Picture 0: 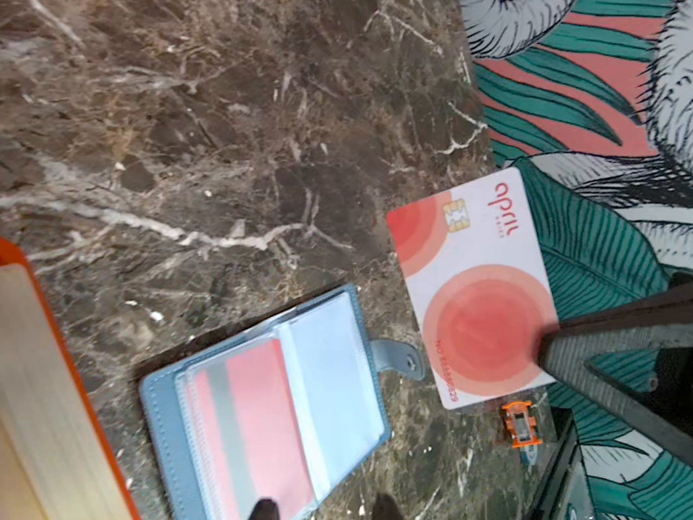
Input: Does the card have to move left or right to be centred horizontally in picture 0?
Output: Left
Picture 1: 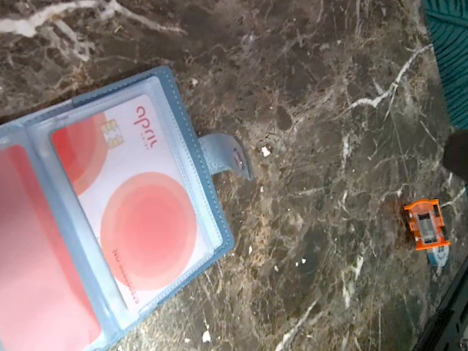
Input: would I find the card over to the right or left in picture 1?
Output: Left
